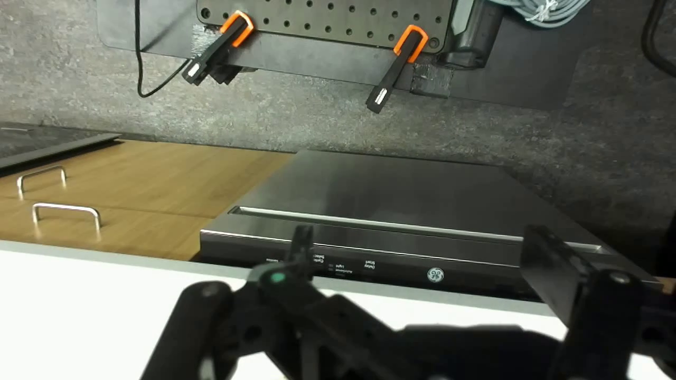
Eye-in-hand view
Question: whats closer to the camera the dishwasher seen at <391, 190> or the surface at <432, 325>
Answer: The surface at <432, 325>.

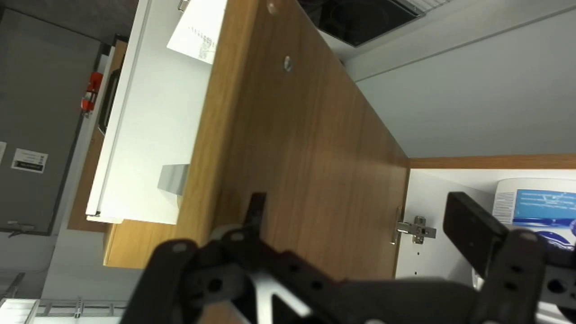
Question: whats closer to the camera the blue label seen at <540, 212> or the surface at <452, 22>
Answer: The blue label seen at <540, 212>.

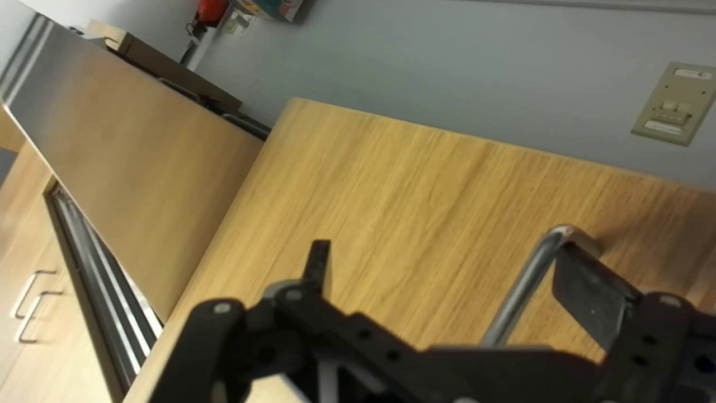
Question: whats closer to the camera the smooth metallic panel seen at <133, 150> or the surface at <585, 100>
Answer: The smooth metallic panel seen at <133, 150>.

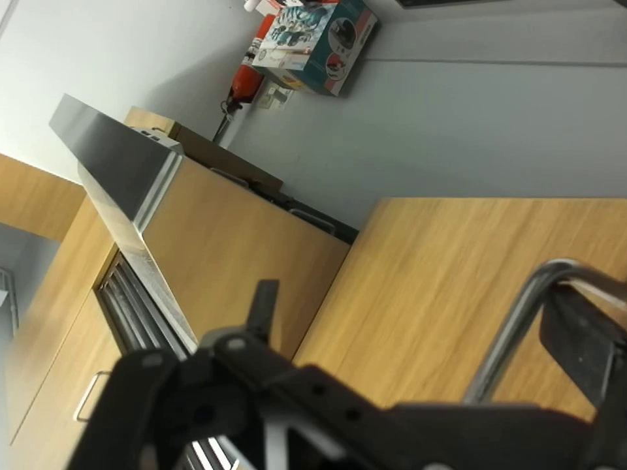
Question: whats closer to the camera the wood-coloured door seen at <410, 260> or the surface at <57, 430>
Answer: The wood-coloured door seen at <410, 260>.

